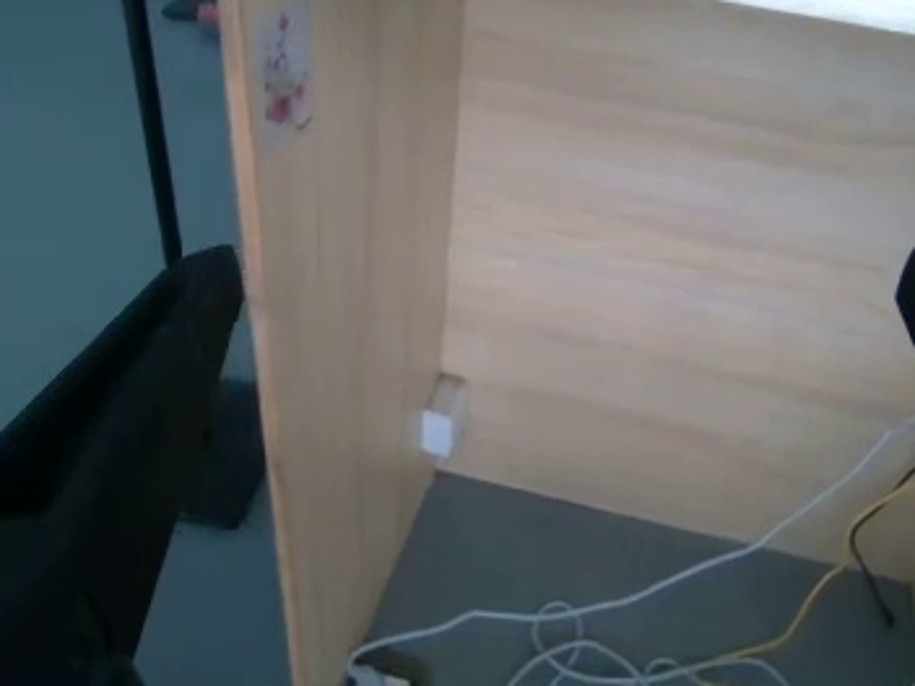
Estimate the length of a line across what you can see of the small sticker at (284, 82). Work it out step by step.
Real size ≈ 8.2 cm
Opposite edges: (284, 11), (284, 133)
Size in pixels = 133 - 11 = 122 px
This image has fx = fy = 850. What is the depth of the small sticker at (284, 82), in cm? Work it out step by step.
Depth = focal length × real size / size in pixels = 850 × 8.2 / 122 = 57.1 cm
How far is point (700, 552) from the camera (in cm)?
122.0
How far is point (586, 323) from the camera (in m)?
1.084
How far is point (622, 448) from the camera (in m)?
1.201
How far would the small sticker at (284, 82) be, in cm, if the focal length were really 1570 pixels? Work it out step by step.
Depth = focal length × real size / size in pixels = 1570 × 8.2 / 122 = 105.5 cm
